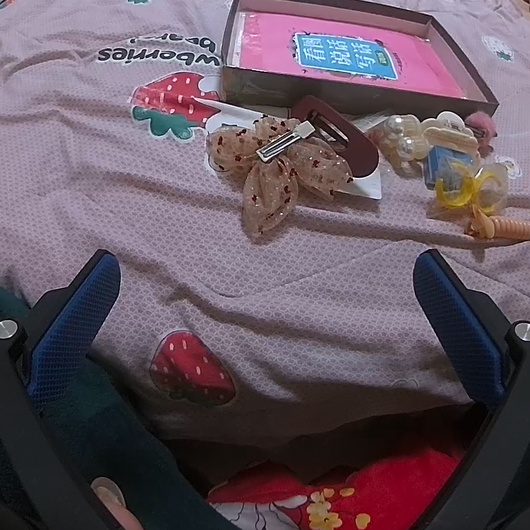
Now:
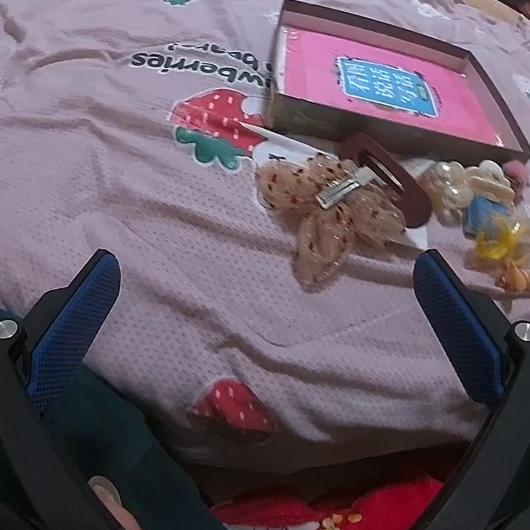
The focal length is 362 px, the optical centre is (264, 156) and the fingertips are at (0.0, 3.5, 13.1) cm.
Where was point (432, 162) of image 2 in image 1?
[385, 117]
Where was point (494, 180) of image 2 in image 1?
[453, 129]
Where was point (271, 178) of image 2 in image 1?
[218, 141]
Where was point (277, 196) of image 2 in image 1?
[225, 158]
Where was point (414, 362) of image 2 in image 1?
[374, 312]
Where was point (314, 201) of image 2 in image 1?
[256, 156]
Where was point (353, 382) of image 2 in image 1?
[306, 332]
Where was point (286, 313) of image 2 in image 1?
[234, 265]
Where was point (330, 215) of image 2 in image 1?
[271, 168]
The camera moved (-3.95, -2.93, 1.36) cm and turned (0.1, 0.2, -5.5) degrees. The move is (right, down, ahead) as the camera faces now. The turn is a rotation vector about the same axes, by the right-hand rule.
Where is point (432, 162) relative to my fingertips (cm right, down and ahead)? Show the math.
In image 1: (385, 117)
Lens distortion: too large to triangulate
Depth by eye: about 30.1 cm
Right of the camera: about 15.2 cm
Down from the camera: about 0.6 cm
From the fingertips = (right, down, depth) - fingertips = (15.2, 0.6, 30.1) - (0.0, 3.5, 13.1) = (15.2, -2.9, 17.0) cm
Would the fingertips close on that exact spot? no
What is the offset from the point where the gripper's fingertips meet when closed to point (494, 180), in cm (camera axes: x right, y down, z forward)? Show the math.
In image 1: (453, 129)
Lens distortion: too large to triangulate
Depth by eye: about 28.4 cm
Right of the camera: about 21.2 cm
Down from the camera: about 2.2 cm
From the fingertips = (right, down, depth) - fingertips = (21.2, 2.2, 28.4) - (0.0, 3.5, 13.1) = (21.2, -1.3, 15.3) cm
Would the fingertips close on that exact spot? no
